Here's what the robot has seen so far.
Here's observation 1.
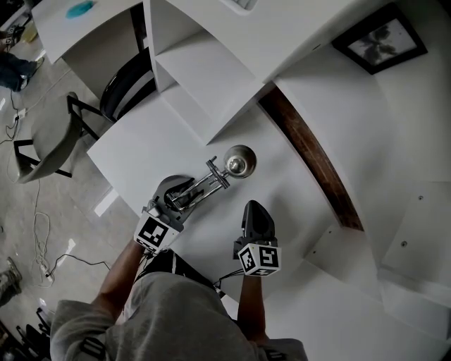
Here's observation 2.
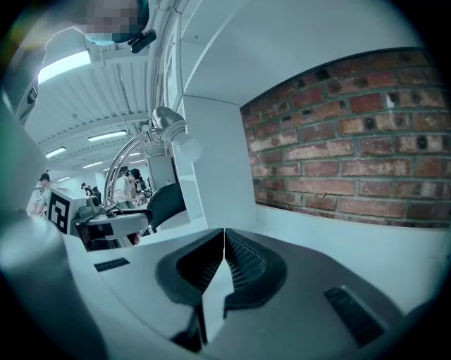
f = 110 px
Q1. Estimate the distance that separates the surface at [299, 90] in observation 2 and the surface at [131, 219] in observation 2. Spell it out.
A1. Fifty-three centimetres.

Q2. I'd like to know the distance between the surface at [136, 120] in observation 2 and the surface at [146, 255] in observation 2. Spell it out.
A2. Three hundred fifty-two centimetres.

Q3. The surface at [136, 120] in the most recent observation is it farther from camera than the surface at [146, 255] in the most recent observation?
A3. Yes.

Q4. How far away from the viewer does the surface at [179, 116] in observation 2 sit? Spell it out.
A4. Seventeen centimetres.

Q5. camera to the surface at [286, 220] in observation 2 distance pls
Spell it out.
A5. Thirty-four centimetres.

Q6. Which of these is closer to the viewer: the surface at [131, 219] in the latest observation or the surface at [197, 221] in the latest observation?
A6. The surface at [131, 219] in the latest observation.

